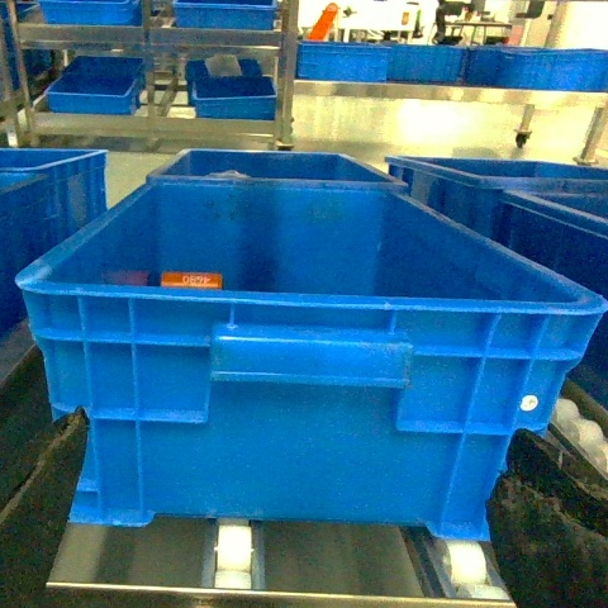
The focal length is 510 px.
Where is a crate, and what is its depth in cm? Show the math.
Position in the image: (375, 342)
Opposite edges: (41, 347), (572, 367)
Size in the image = √((572 - 41)² + (367 - 347)²) = 531 px
True size ≈ 29.0 cm
Distance from the camera = focal length · true size / size in the image = 510 · 29.0 / 531 = 27.9 cm
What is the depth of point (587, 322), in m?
0.261
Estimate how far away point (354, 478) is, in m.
0.306
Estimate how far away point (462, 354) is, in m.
0.265
